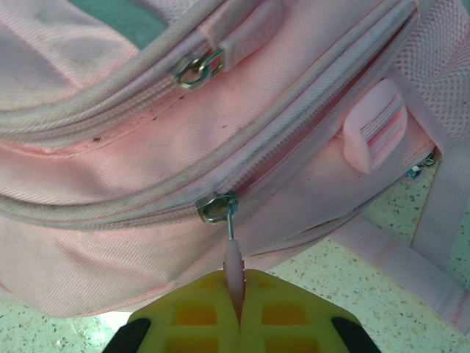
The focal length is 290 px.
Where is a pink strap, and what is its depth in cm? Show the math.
Pixel: (360, 235)
Endpoints: (399, 282), (419, 255)
Size in pixels = √((419 - 399)² + (282 - 255)²) = 34 px
Physical size ≈ 2.4 cm
Distance = focal length · physical size / size in pixels = 290 · 2.4 / 34 = 20.5 cm
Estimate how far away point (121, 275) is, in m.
0.107
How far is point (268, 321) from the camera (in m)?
0.070
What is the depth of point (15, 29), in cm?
8.7
